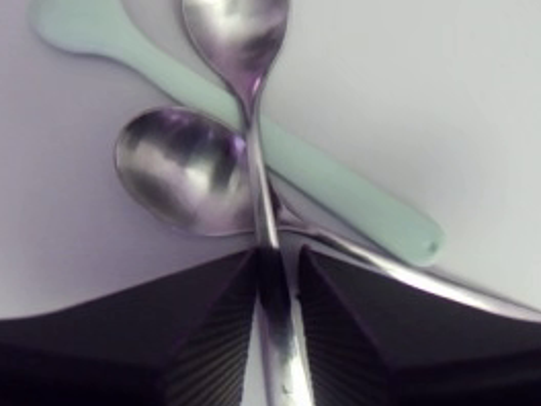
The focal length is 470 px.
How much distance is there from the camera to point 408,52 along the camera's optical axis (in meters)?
0.11

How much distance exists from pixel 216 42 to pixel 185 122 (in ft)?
0.07

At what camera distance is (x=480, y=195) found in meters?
0.11

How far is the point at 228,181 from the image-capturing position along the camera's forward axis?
0.11 meters

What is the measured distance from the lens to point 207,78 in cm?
11.2

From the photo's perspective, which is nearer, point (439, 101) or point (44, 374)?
point (44, 374)

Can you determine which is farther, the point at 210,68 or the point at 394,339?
the point at 210,68

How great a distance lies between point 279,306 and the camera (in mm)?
107

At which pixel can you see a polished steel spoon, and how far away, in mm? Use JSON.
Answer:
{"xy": [236, 1], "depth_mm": 107}

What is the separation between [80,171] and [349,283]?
0.242ft

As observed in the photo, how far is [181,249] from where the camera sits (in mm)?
111

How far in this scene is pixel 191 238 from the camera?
0.364 feet

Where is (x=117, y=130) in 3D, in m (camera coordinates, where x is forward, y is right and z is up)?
(0.112, -0.038, 0.018)

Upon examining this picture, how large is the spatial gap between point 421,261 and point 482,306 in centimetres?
2.1

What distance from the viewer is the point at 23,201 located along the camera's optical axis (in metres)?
0.11

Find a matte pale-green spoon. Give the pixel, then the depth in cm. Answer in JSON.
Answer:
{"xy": [82, 13], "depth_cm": 11.2}

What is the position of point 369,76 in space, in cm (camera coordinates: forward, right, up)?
(11.0, 2.5, 3.1)

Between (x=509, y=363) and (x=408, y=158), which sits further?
(x=408, y=158)

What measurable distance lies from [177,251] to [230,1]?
6.3cm
